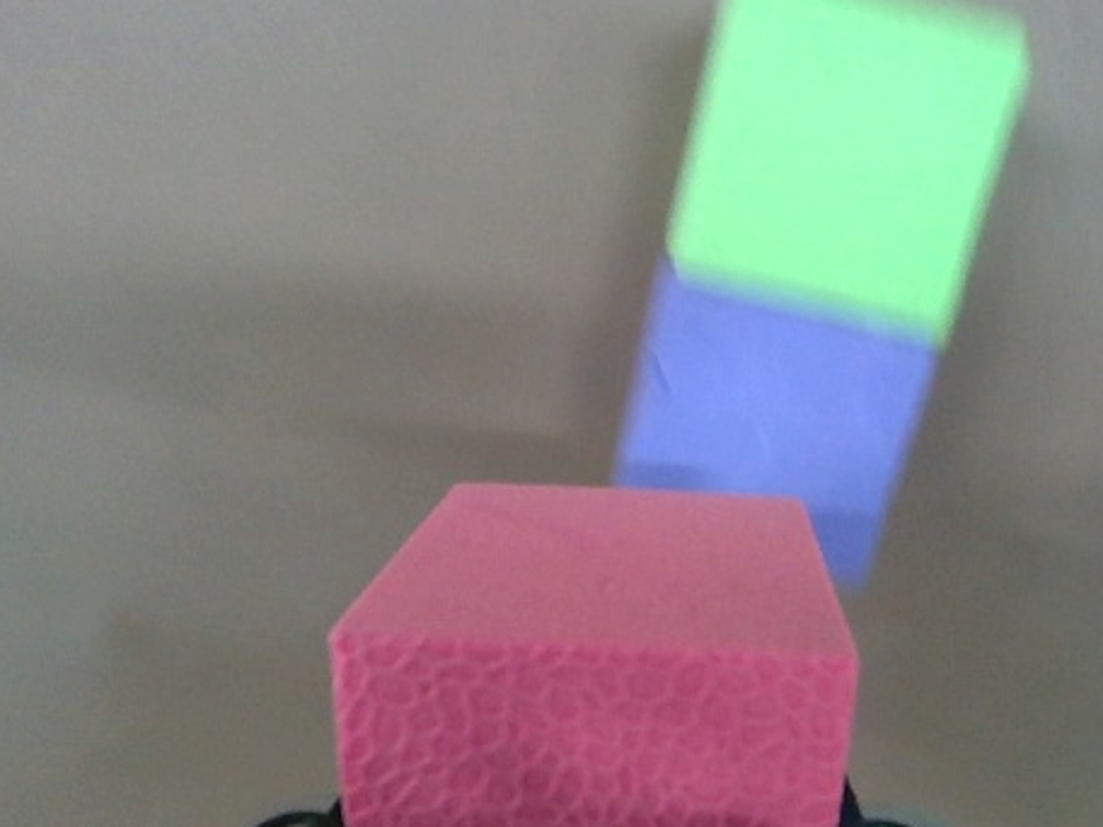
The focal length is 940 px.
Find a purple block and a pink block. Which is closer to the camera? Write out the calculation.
Purple block: at (758, 402), depth ≈ 20.7 cm
Pink block: at (598, 683), depth ≈ 10.2 cm
Compare the depths: 10.2 < 20.7
Closer to the camera: pink block
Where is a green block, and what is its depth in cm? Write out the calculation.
Pixel: (855, 100)
Edge pixels: (697, 108), (991, 186)
Size in the image = √((991 - 697)² + (186 - 108)²) = 304 px
True size ≈ 6.3 cm
Depth = focal length × true size / size in the image = 940 × 6.3 / 304 = 19.5 cm
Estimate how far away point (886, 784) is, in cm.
29.2
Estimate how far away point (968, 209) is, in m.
0.194
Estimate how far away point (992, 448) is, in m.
0.260
